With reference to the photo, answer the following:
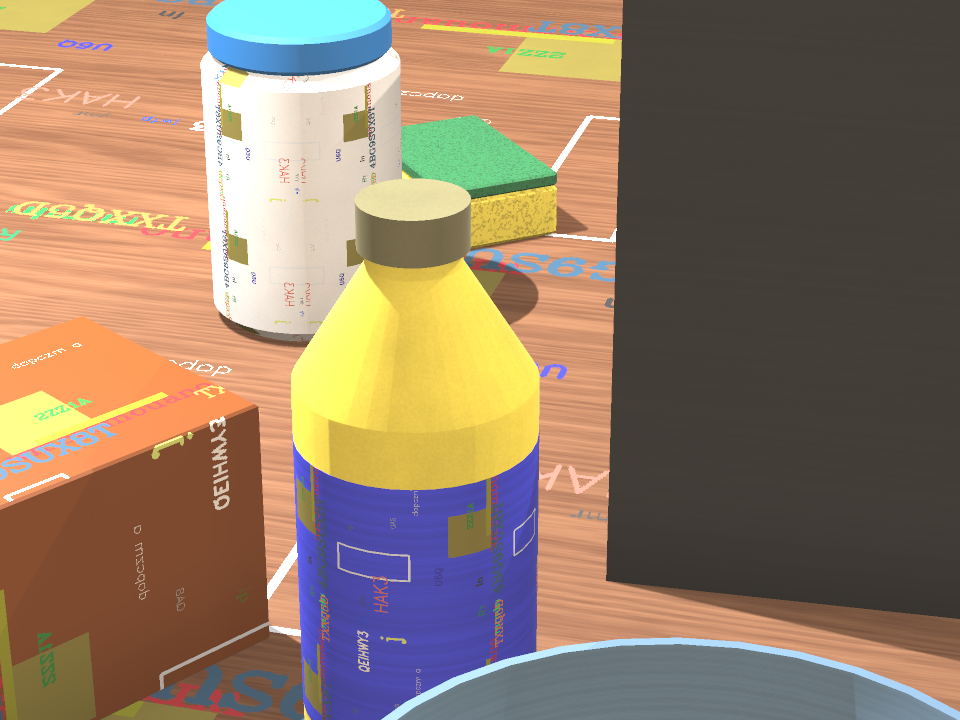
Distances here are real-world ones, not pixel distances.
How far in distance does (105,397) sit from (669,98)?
0.188 m

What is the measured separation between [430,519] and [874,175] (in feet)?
0.568

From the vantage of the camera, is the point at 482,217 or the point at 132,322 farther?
the point at 482,217

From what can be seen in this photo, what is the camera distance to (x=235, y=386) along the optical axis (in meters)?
0.846

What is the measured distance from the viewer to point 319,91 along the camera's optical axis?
83.2 centimetres

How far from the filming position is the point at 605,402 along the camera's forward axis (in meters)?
0.833

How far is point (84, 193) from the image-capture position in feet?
3.377

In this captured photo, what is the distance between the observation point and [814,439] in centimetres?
68.0

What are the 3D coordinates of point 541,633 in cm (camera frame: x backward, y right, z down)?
(-68.8, 1.9, 8.5)

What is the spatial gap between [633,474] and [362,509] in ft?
0.487

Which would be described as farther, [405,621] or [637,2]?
[637,2]

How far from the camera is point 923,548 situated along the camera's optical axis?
68.8 cm

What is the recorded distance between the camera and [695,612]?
0.699 meters

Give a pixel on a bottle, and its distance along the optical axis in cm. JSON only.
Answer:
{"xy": [412, 467], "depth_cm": 56.4}

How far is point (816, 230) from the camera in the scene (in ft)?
2.135

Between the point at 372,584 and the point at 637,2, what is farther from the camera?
the point at 637,2

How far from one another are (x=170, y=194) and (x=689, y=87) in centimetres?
43.9

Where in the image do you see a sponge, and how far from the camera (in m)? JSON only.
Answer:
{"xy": [487, 174], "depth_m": 0.969}

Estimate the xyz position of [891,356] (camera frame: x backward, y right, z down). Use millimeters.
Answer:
(-663, 124, -1)
